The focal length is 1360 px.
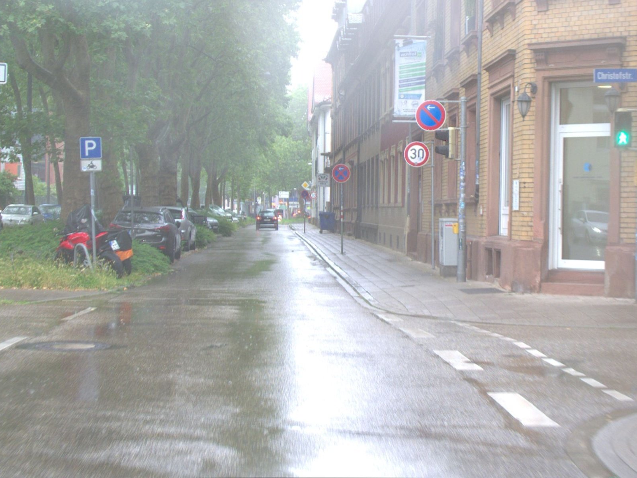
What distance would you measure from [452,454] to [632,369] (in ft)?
16.6

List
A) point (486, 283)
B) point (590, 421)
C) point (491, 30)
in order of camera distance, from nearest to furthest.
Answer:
point (590, 421) → point (486, 283) → point (491, 30)

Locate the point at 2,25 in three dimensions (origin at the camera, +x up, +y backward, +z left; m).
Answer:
(4.61, -29.53, 6.86)

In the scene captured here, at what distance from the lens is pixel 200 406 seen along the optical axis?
10.0 meters

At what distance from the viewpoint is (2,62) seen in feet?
78.1

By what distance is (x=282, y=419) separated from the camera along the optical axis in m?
9.37

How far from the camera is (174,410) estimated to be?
32.3 feet

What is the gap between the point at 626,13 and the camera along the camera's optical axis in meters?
21.1

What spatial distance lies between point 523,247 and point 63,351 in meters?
7.69

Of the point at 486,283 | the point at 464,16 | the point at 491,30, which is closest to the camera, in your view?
the point at 486,283

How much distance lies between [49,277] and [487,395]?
16.7 meters

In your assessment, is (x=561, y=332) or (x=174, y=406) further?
(x=561, y=332)

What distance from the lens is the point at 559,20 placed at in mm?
21859

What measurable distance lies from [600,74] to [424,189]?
58.9ft

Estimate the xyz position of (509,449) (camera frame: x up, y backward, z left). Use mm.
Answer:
(-1306, -8554, -1194)

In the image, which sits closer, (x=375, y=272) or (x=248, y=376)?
(x=248, y=376)

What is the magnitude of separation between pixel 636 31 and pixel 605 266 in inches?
144

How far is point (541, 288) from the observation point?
2192 cm

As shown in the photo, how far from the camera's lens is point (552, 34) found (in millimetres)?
21900

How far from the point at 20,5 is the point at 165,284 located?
620 centimetres

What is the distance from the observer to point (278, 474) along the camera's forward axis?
7596 mm

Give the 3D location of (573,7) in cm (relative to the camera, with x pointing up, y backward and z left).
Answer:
(364, -2165, -403)
